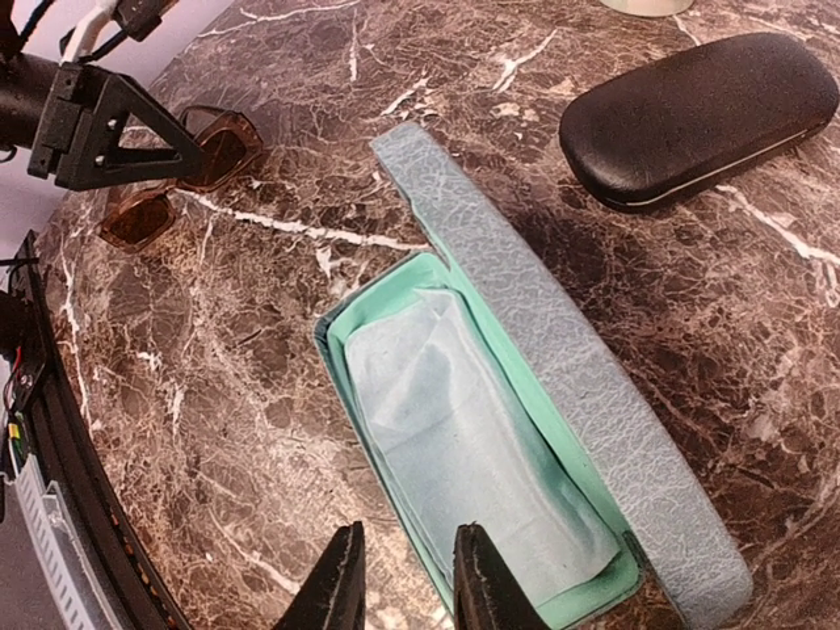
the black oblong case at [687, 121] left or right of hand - right
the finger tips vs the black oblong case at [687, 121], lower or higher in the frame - lower
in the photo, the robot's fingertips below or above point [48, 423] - below
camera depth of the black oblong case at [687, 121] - 6.0 inches
